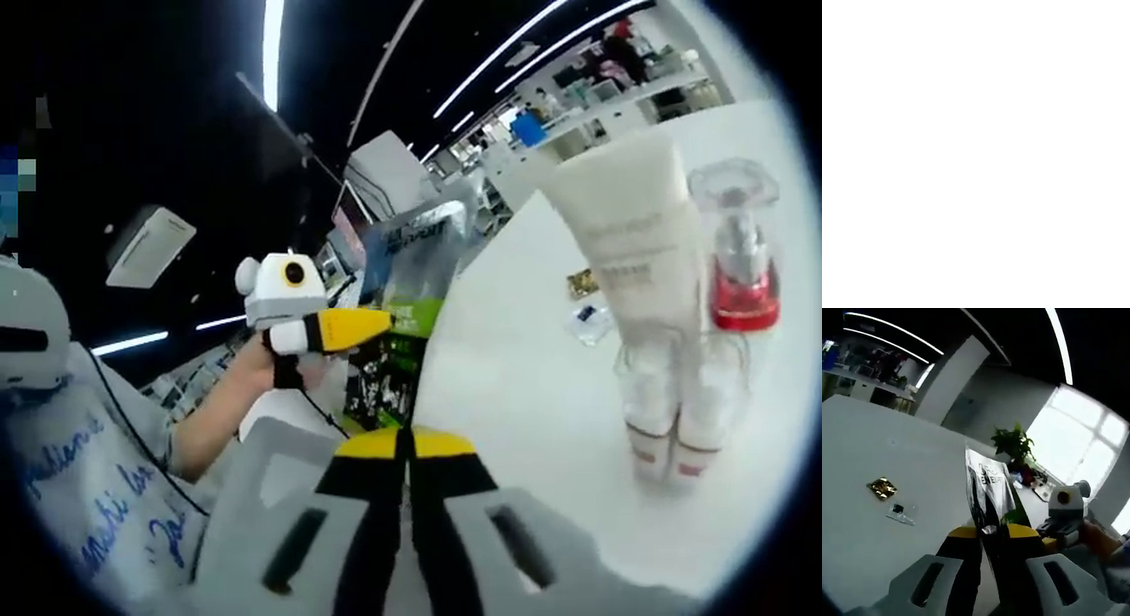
Query: What depth does the camera see the surface at (252, 286) at (cm)? Tell me briefly.
Result: Depth: 23.0 centimeters.
Query: Straight-line distance, the tube at (631, 232) to the desk at (539, 383) (cm)? Answer in a sentence.
Result: The distance is about 21.3 centimeters.
Query: I want to know how far the surface at (567, 509) is from the surface at (364, 179). (Unit: cm) Tell me briefly.
Result: ~505.9 centimeters
Query: I'd like to know the distance between the surface at (544, 340) and the surface at (252, 286). (Unit: cm) Tell me briefly.
Result: Around 32.2 centimeters.
